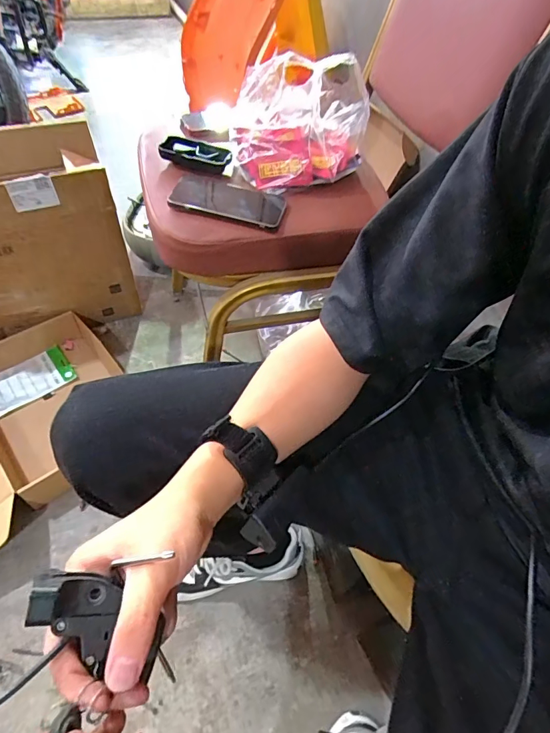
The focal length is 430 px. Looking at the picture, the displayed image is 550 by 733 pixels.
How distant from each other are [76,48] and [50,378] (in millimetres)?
1942

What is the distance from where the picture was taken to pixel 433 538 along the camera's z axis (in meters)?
0.40

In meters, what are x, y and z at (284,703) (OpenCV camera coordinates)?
(0.015, 0.522, 0.667)

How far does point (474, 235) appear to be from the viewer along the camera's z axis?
30.0 cm

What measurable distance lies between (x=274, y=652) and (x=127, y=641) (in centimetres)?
59.7

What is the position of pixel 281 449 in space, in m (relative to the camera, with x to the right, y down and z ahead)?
(0.006, 0.069, 0.357)

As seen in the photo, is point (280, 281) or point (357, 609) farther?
point (357, 609)

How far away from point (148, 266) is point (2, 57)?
78.5cm

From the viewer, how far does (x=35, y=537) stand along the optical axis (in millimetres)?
779

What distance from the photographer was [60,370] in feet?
3.35

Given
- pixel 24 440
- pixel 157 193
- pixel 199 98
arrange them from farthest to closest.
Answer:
pixel 199 98, pixel 24 440, pixel 157 193

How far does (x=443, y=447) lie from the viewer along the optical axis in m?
0.42

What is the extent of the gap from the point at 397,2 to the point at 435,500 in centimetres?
80.3

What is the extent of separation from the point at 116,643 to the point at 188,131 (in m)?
0.78

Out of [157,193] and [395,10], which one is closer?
[157,193]

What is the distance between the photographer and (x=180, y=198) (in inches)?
24.78

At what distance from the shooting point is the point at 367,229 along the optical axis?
0.38 m

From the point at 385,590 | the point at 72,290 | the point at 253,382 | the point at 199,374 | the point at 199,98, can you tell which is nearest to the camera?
the point at 253,382

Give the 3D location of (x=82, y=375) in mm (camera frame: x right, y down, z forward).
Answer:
(-460, 21, 1029)

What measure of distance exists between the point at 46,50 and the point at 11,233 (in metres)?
1.43

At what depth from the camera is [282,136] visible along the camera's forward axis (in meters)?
0.67

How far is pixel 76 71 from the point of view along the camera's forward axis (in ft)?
6.87

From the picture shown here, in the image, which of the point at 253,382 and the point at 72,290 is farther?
the point at 72,290
